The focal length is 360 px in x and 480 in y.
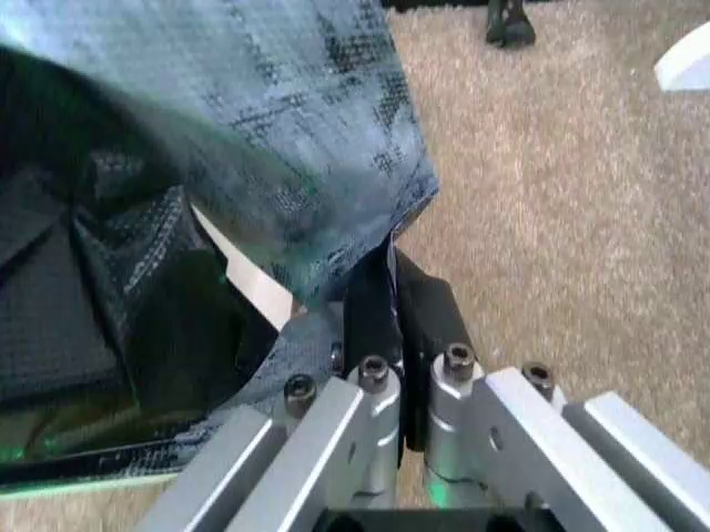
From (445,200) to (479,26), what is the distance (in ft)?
0.60

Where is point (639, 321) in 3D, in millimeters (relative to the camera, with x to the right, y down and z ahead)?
(237, 34, 293)

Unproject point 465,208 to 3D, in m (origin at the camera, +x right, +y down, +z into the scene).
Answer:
(0.107, -0.041, 0.339)

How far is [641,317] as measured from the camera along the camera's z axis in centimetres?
29.4

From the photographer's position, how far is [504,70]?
1.274ft

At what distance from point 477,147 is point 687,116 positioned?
8.16 inches

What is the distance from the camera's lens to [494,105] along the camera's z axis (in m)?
0.38

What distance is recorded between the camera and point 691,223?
31.7 centimetres

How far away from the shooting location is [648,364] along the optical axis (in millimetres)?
282

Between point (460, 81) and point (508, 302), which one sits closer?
point (508, 302)

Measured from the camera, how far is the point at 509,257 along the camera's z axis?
32.0 cm

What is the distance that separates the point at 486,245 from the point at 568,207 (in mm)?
83

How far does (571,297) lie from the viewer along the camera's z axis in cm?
30.4

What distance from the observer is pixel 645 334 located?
0.29 metres

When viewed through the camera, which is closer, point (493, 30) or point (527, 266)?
point (527, 266)

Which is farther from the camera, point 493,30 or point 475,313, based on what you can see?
point 493,30

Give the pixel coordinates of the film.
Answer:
(266, 133)

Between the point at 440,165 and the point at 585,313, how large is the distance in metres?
0.16
